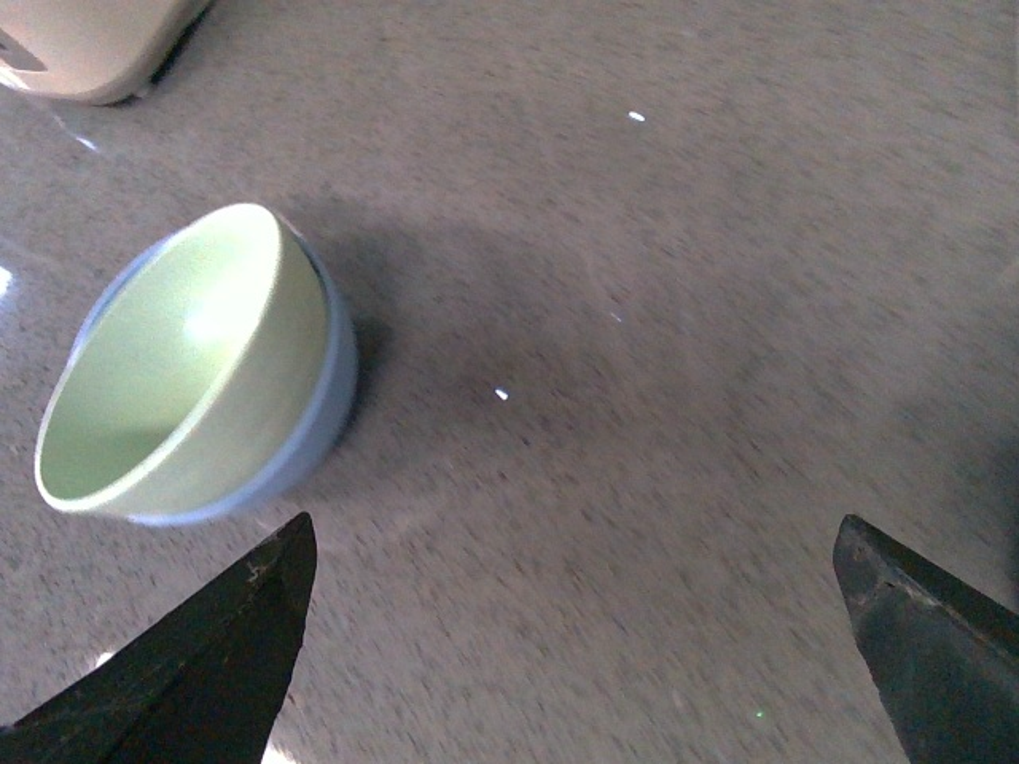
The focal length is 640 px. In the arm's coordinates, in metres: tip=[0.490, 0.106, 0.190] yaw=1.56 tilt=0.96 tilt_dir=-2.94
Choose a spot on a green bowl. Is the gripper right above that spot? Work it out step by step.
Green bowl: at (177, 373)
Where the gripper would land: (648, 607)
Offset right in the image ≈ -0.211 m
Offset up in the image ≈ 0.106 m
Image right, in the arm's axes = (cos(yaw), sin(yaw)) = (cos(1.56), sin(1.56)) = (0.011, 1.000)
Image up, in the arm's axes = (-sin(yaw), cos(yaw)) = (-1.000, 0.011)
Move = offset right * image right + offset up * image up = -0.211 * (0.011, 1.000) + 0.106 * (-1.000, 0.011) = (-0.108, -0.210) m
Target = tip + move = (0.490, 0.106) + (-0.108, -0.210) = (0.382, -0.104) m
Distance to move = sqrt((-0.108)^2 + (-0.210)^2) = 0.236 m
Lined up (within 0.02 m)? 0.236 >= 0.02, so no
